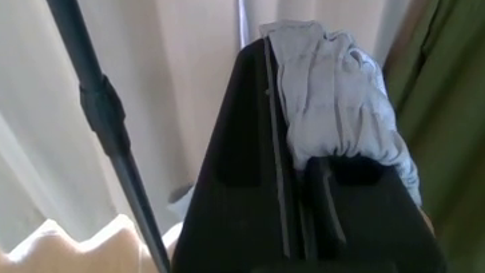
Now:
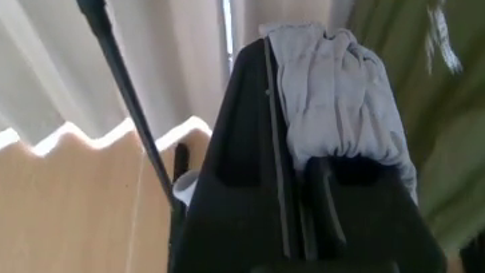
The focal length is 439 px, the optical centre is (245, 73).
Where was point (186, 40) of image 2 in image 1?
[192, 123]
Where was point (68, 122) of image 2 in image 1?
[50, 220]
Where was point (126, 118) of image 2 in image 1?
[118, 214]
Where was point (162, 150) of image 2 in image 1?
[167, 245]
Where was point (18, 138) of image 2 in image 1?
out of view
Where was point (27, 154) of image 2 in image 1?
out of view
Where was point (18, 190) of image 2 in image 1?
out of view
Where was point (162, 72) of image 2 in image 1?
[163, 160]
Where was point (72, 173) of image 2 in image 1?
out of view
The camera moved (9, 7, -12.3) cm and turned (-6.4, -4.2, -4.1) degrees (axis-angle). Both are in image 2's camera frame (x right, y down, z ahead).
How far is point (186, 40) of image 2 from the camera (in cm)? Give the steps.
In image 1: (192, 123)
Lens distortion: small
Without the rotation = (192, 123) rotated by (6.4, 4.2, 4.1) degrees = (223, 71)
Disparity in x = 223 − 186 = 37 px
Pixels from centre = 223 − 245 = -22 px
Depth = (focal length × move right − pixels from centre × move ahead) ÷ disparity = (439 × 9 − (-22) × (-12.3)) ÷ 37 = (3951 − 270.6) ÷ 37 = 3680.4 ÷ 37 = 99.5 cm
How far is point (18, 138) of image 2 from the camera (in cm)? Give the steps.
In image 1: out of view, so can't triangulate
Depth ≈ 132.2 cm
